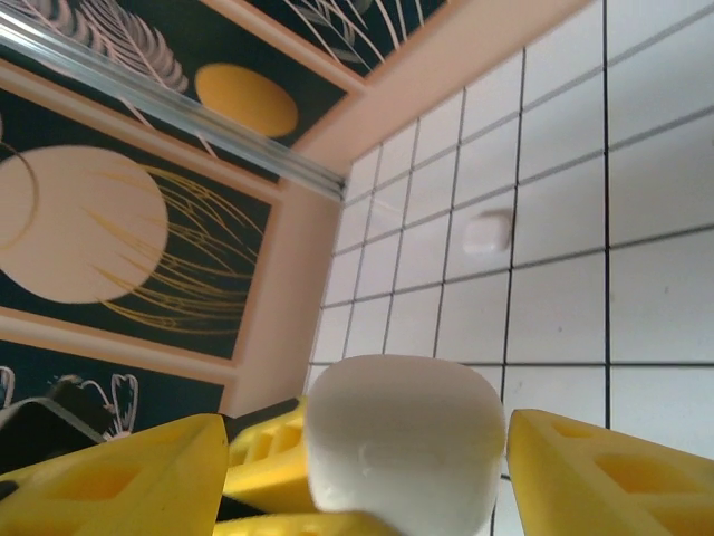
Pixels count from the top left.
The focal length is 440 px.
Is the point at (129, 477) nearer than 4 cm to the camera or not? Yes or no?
No
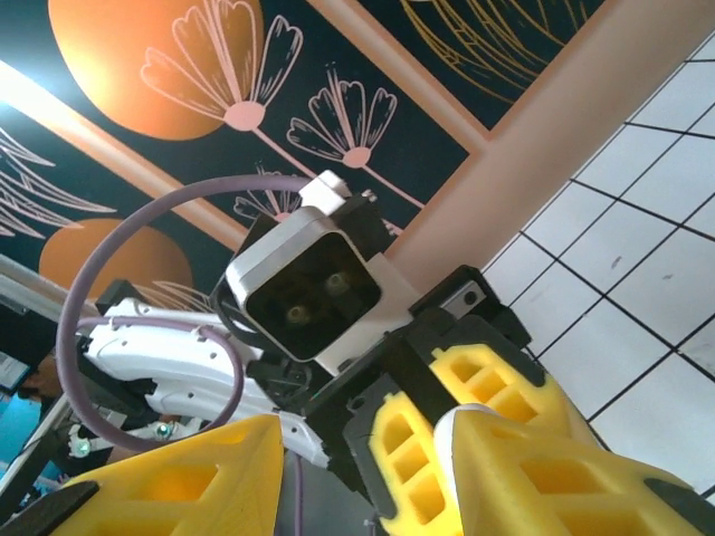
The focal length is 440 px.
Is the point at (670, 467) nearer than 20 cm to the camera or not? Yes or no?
No
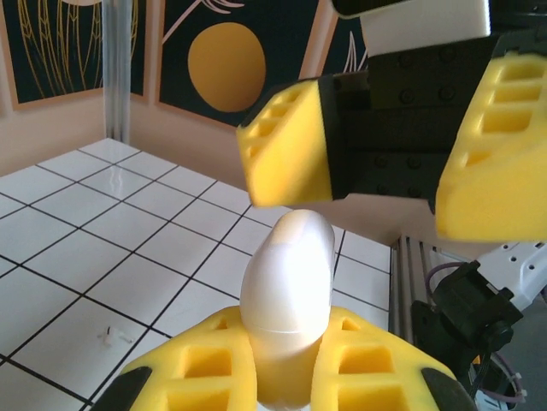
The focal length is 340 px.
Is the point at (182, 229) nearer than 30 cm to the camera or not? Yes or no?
No
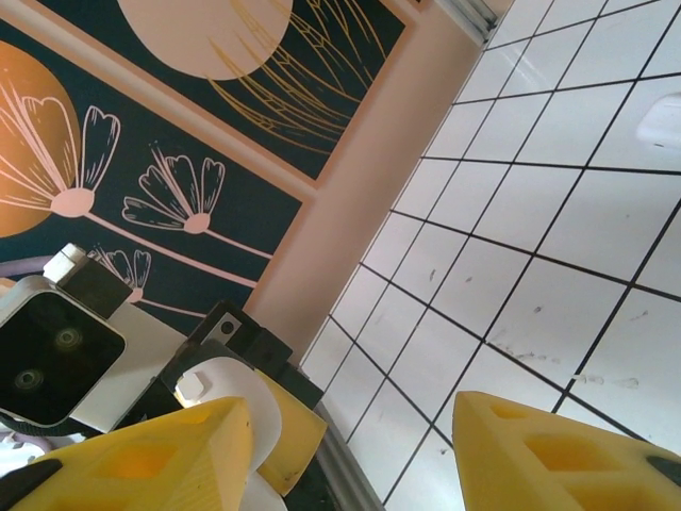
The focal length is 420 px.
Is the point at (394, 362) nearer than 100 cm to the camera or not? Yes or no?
Yes
